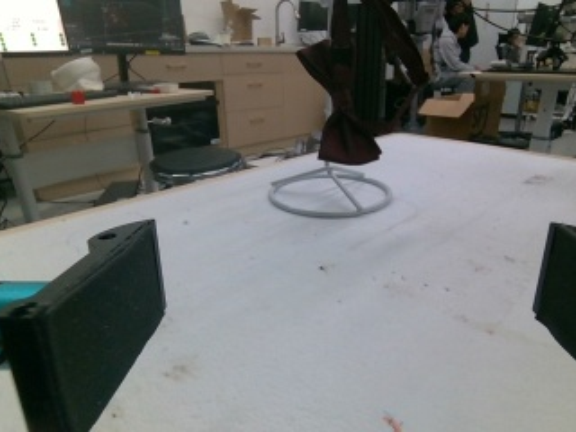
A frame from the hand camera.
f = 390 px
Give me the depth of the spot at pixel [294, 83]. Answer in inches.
Close to 119.7 in.
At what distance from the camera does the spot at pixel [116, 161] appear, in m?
About 1.869 m from the camera.
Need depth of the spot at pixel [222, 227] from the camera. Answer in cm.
It's 36.6 cm away.
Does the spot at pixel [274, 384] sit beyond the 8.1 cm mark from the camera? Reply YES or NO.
YES.
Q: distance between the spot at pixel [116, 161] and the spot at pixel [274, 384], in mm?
About 1888 mm.
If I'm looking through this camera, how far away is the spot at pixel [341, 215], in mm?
It's 379 mm away.
